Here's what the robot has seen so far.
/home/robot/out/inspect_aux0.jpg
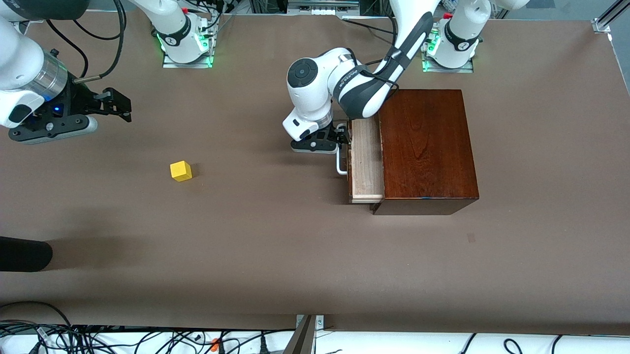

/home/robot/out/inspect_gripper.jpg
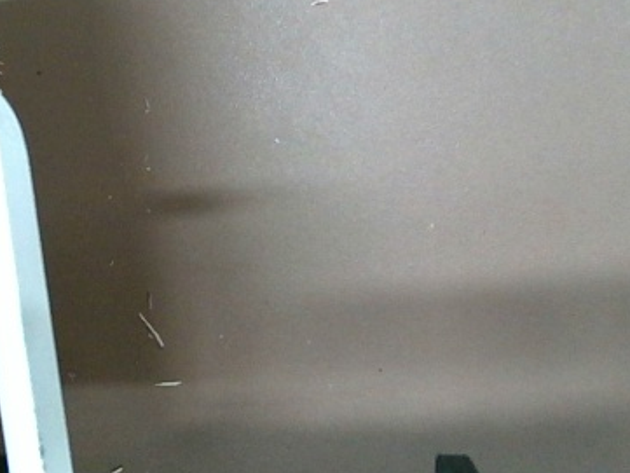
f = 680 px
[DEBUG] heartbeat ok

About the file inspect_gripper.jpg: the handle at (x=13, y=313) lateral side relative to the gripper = left
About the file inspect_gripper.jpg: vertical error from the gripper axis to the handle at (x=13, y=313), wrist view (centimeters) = up 4.6
